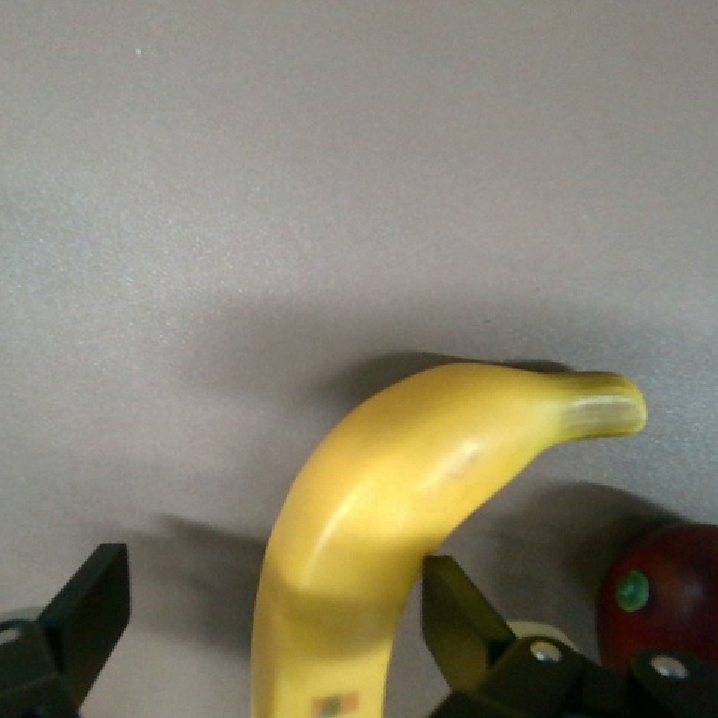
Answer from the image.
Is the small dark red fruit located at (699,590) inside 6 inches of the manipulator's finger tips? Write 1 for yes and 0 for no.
1
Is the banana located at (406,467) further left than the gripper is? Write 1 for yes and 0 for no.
0
